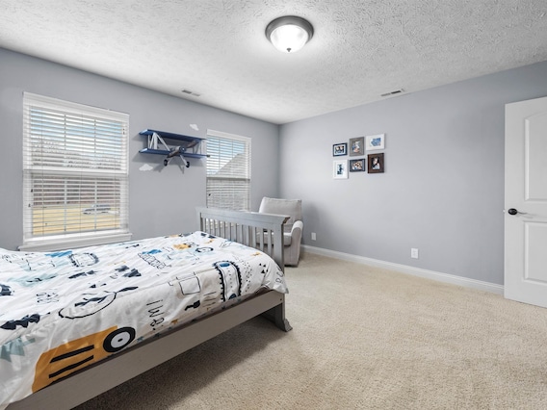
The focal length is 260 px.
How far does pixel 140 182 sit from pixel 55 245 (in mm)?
1042

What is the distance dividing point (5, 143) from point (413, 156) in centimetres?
435

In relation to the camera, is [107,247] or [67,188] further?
[67,188]

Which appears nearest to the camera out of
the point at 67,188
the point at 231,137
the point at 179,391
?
the point at 179,391

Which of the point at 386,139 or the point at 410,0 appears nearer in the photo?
the point at 410,0

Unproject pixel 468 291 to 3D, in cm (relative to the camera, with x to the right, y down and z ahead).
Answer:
(218, 96, 284)

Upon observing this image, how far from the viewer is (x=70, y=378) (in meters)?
1.11

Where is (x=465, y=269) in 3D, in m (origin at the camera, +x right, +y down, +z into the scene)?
(2.26, 0.75, 2.99)

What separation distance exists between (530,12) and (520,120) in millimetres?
1089

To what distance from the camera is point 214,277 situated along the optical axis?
1.59 metres

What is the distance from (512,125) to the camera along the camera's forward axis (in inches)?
100

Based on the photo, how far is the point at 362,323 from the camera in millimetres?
2178

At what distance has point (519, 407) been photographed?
1.33 metres

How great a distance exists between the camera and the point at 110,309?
120 cm

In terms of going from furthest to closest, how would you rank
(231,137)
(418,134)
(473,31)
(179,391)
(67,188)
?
(231,137) > (418,134) > (67,188) > (473,31) > (179,391)

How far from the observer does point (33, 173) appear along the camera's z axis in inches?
99.1

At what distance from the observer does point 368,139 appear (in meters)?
3.73

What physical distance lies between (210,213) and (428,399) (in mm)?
2362

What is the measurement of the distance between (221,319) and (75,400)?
756 mm

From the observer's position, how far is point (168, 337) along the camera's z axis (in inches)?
56.0

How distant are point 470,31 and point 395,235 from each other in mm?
2354

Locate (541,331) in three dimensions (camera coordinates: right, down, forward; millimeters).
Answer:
(2136, 1006, 2019)

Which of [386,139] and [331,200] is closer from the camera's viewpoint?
[386,139]
